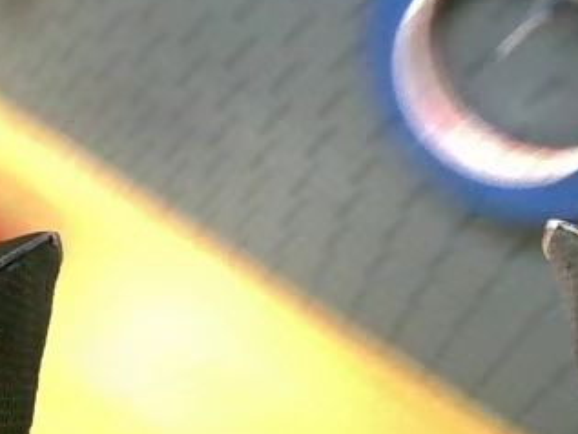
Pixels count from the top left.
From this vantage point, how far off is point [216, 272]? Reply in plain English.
The depth is 15.4 inches.
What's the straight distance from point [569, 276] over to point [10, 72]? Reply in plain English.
Approximately 17.2 inches.
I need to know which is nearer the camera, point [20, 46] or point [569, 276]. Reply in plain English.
Point [569, 276] is closer to the camera.
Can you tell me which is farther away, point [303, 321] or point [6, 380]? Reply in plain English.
Point [303, 321], it's more distant.
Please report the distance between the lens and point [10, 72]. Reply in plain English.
Its depth is about 18.2 inches.
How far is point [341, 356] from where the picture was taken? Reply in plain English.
Estimated at 14.6 inches.
